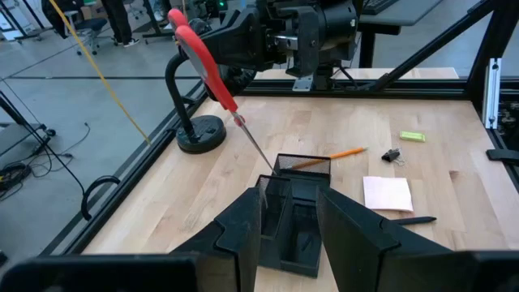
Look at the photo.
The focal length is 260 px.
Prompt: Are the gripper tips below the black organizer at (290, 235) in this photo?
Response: no

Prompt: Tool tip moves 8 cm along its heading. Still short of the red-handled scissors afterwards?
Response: yes

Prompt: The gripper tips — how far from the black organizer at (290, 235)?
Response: 34 cm

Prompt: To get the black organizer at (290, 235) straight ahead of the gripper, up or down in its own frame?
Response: down

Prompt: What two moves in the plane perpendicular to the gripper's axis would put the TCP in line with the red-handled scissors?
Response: 6 cm left; 6 cm up

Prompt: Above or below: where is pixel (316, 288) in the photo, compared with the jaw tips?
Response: below

